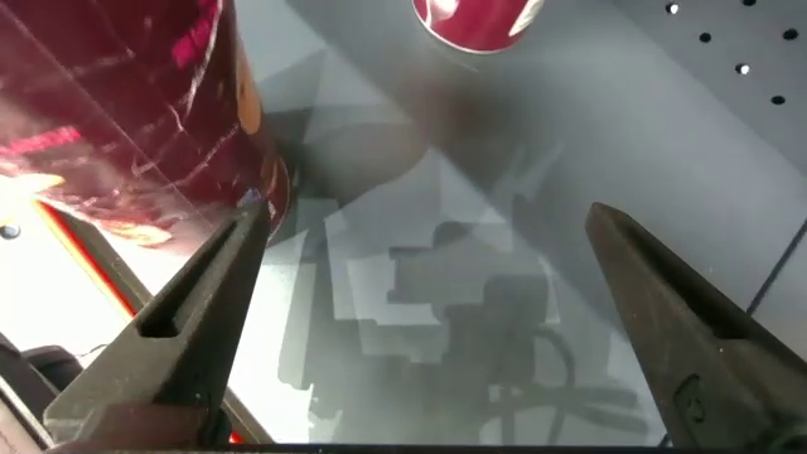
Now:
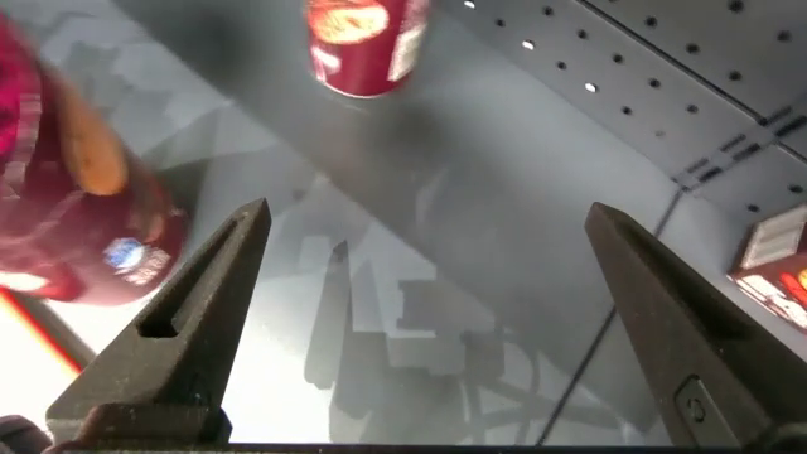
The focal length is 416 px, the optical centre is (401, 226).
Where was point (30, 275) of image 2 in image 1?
[158, 229]
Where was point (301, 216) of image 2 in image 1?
[406, 181]
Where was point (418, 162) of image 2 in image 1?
[533, 134]
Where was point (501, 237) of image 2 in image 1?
hidden
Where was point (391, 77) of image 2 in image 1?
[510, 31]
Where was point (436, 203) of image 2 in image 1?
[552, 184]
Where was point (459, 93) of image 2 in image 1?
[581, 61]
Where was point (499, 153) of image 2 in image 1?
[623, 134]
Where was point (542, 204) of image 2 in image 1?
[667, 198]
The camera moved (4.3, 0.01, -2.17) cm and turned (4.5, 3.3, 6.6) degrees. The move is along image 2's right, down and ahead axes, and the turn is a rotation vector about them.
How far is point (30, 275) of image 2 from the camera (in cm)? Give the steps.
Same point in image 1: (158, 229)
Lens distortion: small
Without the rotation = (158, 229) rotated by (-4.5, -3.3, -6.6) degrees = (127, 293)
Disparity in x = 127 - 30 = 97 px
Pixels from centre = 127 - 401 = -274 px
Depth = (focal length · move right - pixels from centre · move ahead) / disparity = (416 · 4.3 - (-274) · (-2.17)) / 97 = (1788.8 - 594.58) / 97 = 1194.22 / 97 = 12.3 cm
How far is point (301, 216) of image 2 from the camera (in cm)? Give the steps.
Same point in image 1: (406, 181)
Lens distortion: small
Without the rotation = (406, 181) rotated by (-4.5, -3.3, -6.6) degrees = (379, 215)
Disparity in x = 379 - 301 = 78 px
Pixels from centre = 379 - 401 = -22 px
Depth = (focal length · move right - pixels from centre · move ahead) / disparity = (416 · 4.3 - (-22) · (-2.17)) / 78 = (1788.8 - 47.74) / 78 = 1741.06 / 78 = 22.3 cm
